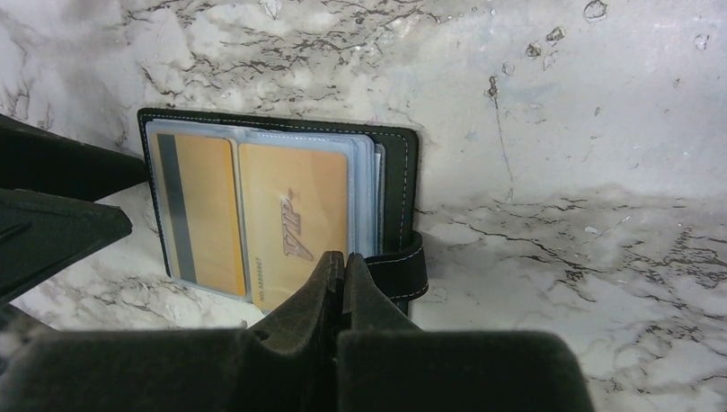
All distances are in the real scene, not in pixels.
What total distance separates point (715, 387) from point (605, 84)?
10.7 centimetres

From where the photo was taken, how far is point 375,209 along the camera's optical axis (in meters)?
0.16

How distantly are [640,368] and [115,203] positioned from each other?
0.30m

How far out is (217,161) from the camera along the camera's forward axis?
0.19 metres

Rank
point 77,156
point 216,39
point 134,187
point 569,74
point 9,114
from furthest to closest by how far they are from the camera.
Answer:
point 9,114 → point 134,187 → point 77,156 → point 216,39 → point 569,74

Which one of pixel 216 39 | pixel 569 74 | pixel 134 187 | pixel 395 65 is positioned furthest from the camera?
pixel 134 187

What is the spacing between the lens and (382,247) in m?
0.17

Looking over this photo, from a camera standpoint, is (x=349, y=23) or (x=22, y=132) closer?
(x=349, y=23)

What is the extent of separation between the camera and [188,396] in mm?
30

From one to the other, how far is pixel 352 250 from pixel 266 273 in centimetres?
5.4

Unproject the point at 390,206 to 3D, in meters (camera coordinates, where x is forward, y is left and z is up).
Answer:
(0.159, -0.011, 0.000)

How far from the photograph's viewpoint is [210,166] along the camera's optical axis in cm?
19.1

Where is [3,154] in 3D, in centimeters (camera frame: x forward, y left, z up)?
(19.7, 18.6, 2.7)

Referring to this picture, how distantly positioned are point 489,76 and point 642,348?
10.9cm

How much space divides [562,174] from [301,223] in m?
0.11

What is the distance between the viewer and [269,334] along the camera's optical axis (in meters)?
0.07

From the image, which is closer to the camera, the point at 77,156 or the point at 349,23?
the point at 349,23

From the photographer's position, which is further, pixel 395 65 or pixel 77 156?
pixel 77 156

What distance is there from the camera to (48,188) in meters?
0.21

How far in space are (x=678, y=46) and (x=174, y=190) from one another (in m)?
0.22

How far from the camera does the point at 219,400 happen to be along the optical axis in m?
0.03

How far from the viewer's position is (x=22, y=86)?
0.27 meters

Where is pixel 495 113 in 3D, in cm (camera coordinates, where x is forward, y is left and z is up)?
(13.5, -4.6, 3.2)
